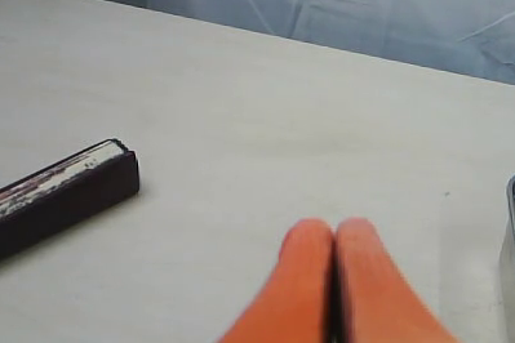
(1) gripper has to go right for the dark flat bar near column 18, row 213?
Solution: nope
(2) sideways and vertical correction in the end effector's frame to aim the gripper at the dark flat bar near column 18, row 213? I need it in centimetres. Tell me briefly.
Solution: The gripper should go 17.8 cm left and 11.7 cm down.
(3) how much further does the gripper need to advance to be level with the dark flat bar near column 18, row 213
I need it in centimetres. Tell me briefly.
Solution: Estimated 22.0 cm.
